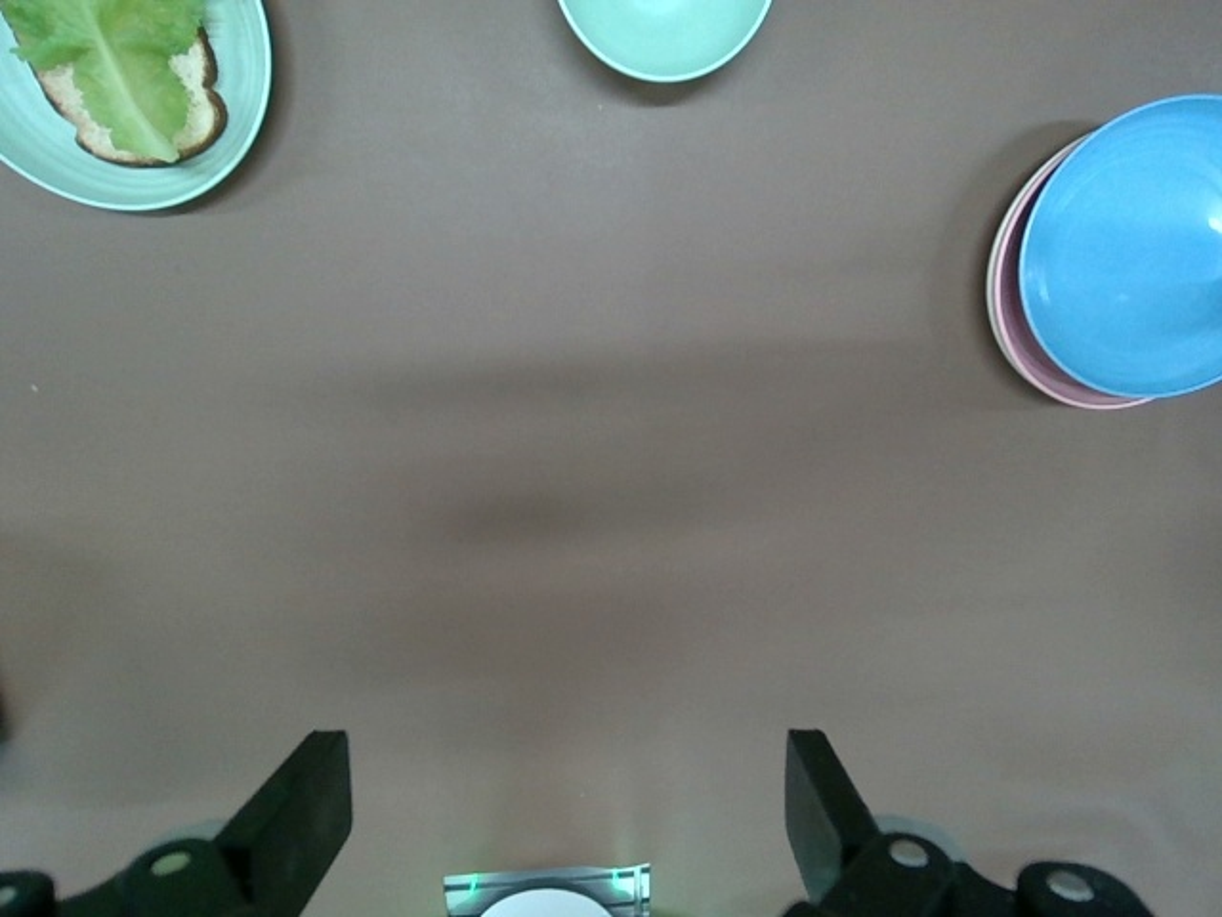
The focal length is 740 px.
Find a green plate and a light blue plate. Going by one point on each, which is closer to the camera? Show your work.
Green plate: at (239, 115), depth ≈ 47.1 cm
Light blue plate: at (1127, 251), depth ≈ 53.7 cm
Depths: 47.1 < 53.7
Closer: green plate
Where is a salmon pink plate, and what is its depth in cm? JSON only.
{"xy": [1022, 342], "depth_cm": 54.6}
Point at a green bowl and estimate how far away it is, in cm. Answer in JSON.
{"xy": [667, 29], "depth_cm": 47.0}
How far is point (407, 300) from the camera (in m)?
0.521
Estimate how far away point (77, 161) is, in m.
0.469
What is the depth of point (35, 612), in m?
0.575
